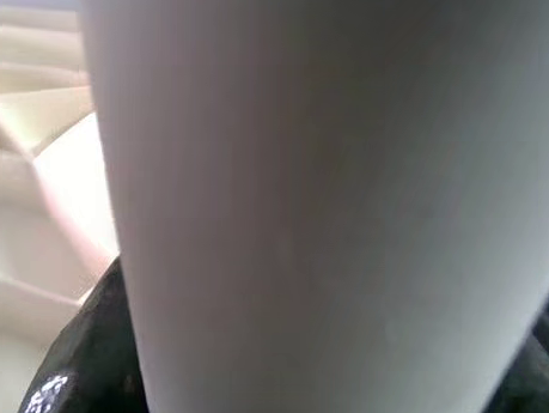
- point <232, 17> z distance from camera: 4.2 cm
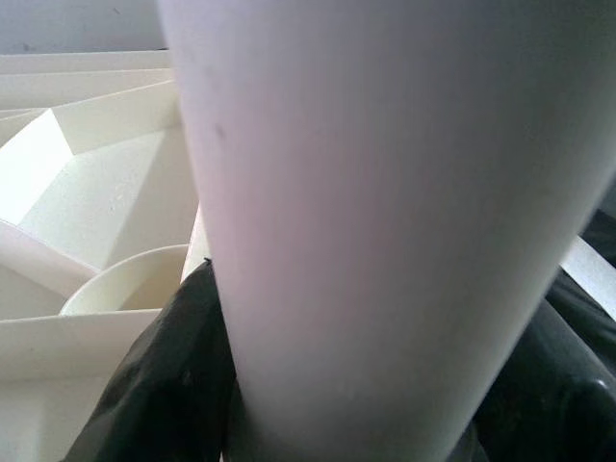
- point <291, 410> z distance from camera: 5.7 cm
